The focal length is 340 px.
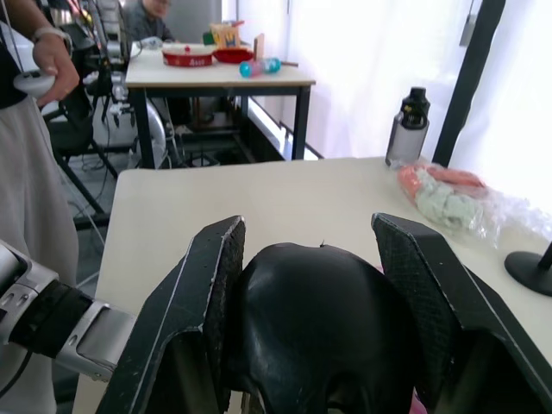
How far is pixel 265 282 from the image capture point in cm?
7.3

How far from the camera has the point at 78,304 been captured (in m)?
0.312

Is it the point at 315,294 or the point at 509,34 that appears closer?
the point at 315,294

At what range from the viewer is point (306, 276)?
0.240 ft

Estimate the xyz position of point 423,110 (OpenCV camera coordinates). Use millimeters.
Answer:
(334, -215, 764)

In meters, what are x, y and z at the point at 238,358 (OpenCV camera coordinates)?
(-0.007, 0.030, 0.065)

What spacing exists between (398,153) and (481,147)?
9.41 inches

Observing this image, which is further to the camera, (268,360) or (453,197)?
(453,197)

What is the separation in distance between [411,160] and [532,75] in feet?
1.013

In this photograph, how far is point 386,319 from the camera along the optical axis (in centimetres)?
6.7

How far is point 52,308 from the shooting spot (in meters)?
0.298

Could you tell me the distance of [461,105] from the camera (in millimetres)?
900

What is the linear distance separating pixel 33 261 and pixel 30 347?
0.080 meters

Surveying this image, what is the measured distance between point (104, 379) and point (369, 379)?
328 millimetres

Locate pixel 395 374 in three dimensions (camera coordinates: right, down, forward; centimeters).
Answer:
(2.2, 3.2, 6.2)

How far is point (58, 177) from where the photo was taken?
0.803 meters

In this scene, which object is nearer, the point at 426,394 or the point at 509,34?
the point at 426,394

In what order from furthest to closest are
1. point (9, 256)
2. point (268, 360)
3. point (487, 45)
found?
point (487, 45) > point (9, 256) > point (268, 360)

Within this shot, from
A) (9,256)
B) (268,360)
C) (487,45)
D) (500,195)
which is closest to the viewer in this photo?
(268,360)

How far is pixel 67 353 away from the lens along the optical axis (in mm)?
288

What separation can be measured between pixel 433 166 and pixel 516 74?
1.004 feet

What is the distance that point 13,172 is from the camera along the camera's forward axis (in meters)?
0.648
